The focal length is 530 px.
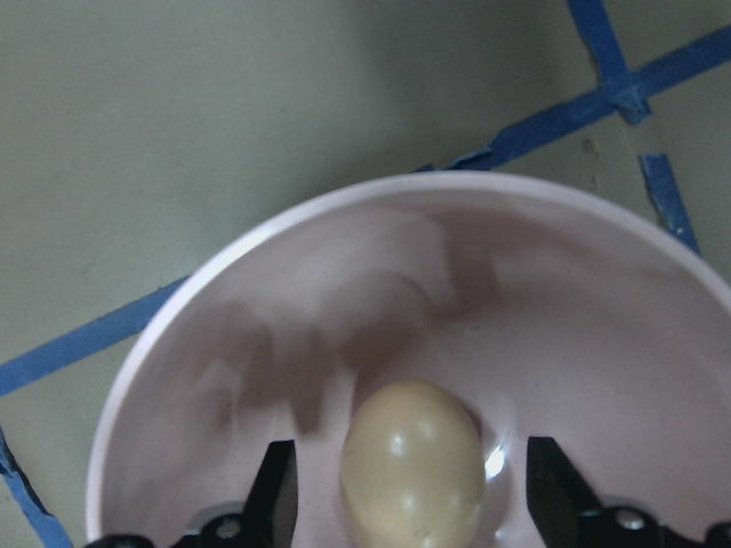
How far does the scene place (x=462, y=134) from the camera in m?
0.16

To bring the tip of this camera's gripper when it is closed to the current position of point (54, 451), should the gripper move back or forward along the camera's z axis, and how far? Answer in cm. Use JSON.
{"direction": "forward", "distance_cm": 2.0}

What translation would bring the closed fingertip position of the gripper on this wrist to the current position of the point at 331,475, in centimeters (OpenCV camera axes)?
(-2.4, 0.7, 1.1)

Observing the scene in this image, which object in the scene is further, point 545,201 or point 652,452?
point 652,452

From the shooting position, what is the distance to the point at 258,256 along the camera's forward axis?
0.12 metres

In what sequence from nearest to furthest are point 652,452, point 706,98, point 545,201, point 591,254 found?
1. point 545,201
2. point 591,254
3. point 652,452
4. point 706,98

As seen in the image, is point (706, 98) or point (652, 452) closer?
point (652, 452)

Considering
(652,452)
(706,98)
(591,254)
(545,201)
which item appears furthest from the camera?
(706,98)

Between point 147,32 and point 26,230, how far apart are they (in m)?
0.07

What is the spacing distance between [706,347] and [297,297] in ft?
0.33

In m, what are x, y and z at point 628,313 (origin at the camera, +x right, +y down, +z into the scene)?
(0.065, 0.010, 0.132)

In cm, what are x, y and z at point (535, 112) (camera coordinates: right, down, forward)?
(5.1, -4.9, 16.3)

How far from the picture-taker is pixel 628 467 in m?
0.15

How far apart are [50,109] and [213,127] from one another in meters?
0.05

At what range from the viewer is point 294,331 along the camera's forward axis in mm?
158

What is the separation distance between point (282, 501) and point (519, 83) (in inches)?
5.34

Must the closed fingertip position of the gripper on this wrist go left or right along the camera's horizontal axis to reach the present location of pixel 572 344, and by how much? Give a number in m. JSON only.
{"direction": "right", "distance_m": 0.047}

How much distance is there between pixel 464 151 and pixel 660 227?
0.07 metres

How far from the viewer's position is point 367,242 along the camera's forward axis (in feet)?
0.48

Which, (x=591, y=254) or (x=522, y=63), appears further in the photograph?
(x=522, y=63)

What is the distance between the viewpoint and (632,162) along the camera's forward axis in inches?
6.50

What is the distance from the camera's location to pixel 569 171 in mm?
166

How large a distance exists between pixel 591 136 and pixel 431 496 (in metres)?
0.12

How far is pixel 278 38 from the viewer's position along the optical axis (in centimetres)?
15.9

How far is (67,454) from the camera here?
18.0 cm

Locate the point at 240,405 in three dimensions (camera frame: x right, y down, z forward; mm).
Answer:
(-38, 39, 154)

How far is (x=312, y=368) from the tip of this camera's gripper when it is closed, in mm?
42
